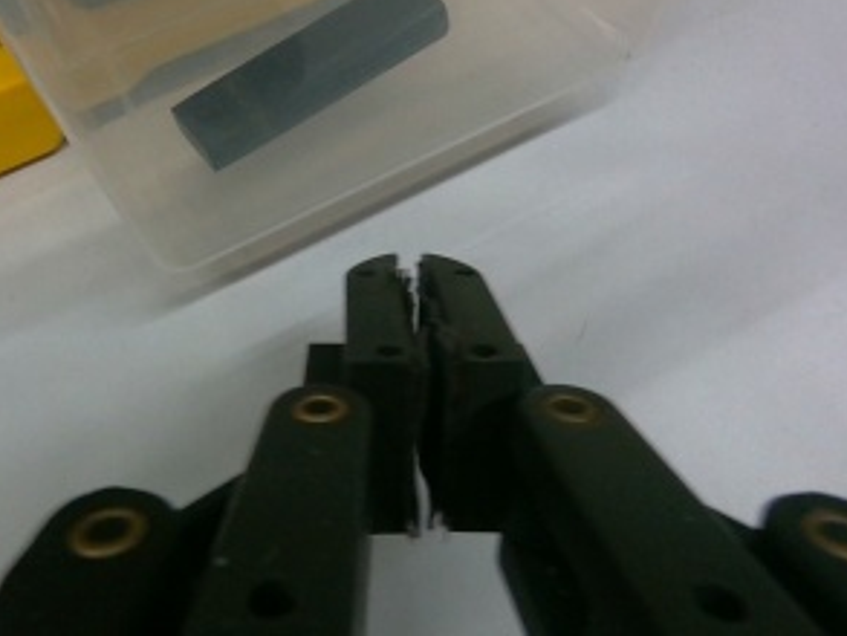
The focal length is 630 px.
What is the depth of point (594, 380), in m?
0.13
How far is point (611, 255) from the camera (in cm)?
14.0
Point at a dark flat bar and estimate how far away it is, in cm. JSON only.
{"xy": [307, 73], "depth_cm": 13.2}
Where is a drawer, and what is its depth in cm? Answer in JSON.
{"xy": [316, 160], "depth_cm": 15.8}
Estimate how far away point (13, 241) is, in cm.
15.5
